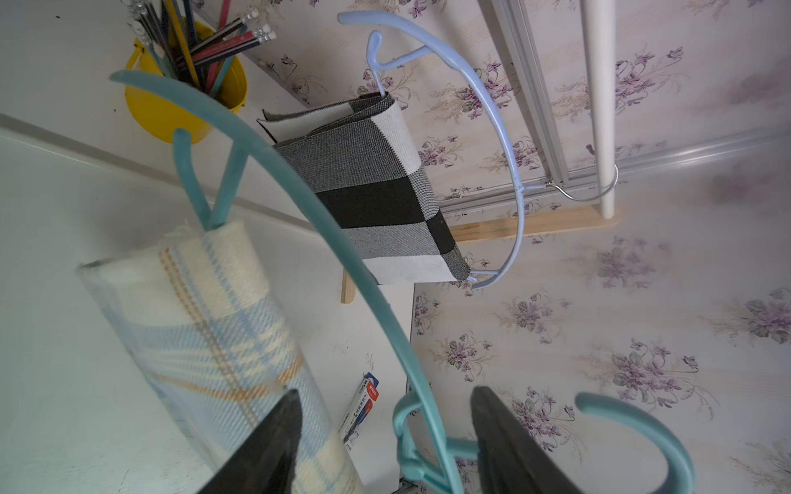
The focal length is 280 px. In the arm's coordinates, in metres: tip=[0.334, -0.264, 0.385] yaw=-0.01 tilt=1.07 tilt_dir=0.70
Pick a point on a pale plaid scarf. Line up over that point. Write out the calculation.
Pale plaid scarf: pixel (205, 325)
Going straight down, the gripper lands at: (249, 358)
Gap right in the picture ≈ -0.017 m
Gap up in the picture ≈ 0.017 m
Picture right, in the arm's axes = (cos(yaw), sin(yaw)) = (cos(-0.01), sin(-0.01)) = (1.000, -0.010)
Picture up, in the arm's axes = (-sin(yaw), cos(yaw)) = (0.010, 1.000)
Move = gap right × picture right + gap up × picture up = -0.017 × (1.000, -0.010) + 0.017 × (0.010, 1.000) = (-0.017, 0.017) m
Target = tip + move = (0.334, -0.264) + (-0.017, 0.017) = (0.317, -0.247) m
Length of the move = √((-0.017)² + 0.017²) = 0.024 m
Already lined up (within 0.02 m)? 0.024 ≥ 0.02, so no
